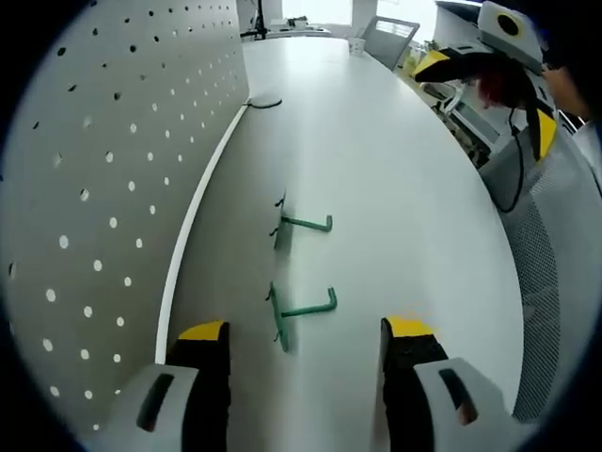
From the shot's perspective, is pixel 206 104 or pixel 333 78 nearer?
pixel 206 104

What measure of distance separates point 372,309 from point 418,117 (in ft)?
1.07

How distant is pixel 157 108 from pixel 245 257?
0.13m

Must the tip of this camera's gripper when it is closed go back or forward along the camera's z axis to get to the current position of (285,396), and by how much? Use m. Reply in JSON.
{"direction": "back", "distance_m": 0.029}

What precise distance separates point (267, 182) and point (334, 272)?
0.10 meters

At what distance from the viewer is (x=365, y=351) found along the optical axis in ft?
0.36

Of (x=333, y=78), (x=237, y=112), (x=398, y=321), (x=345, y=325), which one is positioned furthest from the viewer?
(x=333, y=78)

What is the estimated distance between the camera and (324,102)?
10.64 inches

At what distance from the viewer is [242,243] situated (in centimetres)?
15.1

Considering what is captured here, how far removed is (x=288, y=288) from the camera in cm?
13.4

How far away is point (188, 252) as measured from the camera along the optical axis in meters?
0.15

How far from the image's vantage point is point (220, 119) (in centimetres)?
19.5

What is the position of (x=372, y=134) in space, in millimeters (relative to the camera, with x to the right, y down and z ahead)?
(90, -123, 224)

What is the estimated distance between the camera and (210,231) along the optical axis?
15.7cm

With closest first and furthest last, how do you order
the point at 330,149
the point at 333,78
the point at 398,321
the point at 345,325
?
the point at 398,321
the point at 345,325
the point at 330,149
the point at 333,78

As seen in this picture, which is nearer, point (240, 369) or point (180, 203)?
point (240, 369)

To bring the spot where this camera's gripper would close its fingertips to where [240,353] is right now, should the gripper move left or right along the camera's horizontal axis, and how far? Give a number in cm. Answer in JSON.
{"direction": "left", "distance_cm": 4.0}

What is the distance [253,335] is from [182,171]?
0.14 metres

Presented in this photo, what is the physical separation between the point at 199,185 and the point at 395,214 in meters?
0.19

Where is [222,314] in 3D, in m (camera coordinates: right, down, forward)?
(-0.057, 0.060, 0.123)

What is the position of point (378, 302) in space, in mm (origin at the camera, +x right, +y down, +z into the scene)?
(53, 51, 127)

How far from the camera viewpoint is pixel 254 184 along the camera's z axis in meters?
0.18

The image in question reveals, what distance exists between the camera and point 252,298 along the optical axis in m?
0.13

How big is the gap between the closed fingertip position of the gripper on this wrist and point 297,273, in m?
0.02

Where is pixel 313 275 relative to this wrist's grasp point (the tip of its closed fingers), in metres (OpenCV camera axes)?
(0.010, -0.018, 0.014)

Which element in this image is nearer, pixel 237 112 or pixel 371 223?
pixel 371 223

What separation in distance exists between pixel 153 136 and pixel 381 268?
19.1 centimetres
